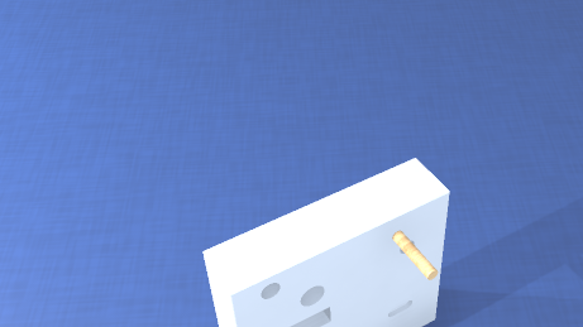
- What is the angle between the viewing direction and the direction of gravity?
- 47°
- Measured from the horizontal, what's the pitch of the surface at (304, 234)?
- 0°
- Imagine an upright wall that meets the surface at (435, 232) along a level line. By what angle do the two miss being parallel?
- 0°
